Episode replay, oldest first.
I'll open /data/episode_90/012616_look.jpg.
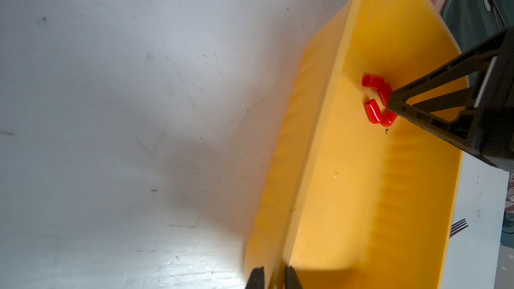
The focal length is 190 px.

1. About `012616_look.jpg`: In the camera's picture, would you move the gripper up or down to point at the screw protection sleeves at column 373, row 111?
up
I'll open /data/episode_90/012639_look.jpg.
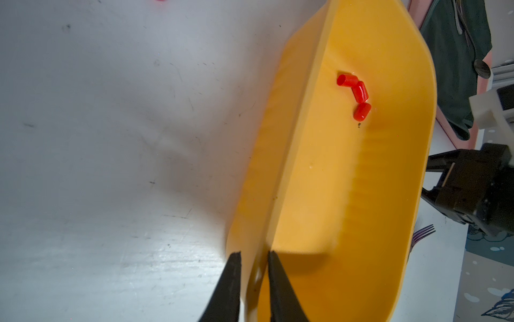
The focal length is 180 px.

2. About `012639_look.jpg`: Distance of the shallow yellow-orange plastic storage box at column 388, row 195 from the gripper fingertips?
16.1 cm
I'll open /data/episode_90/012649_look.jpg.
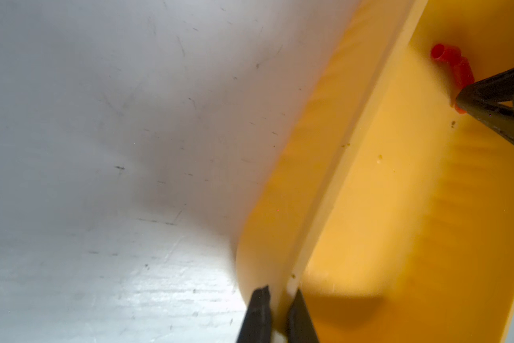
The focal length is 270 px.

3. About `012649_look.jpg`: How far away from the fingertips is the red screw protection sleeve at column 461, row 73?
20.3 cm
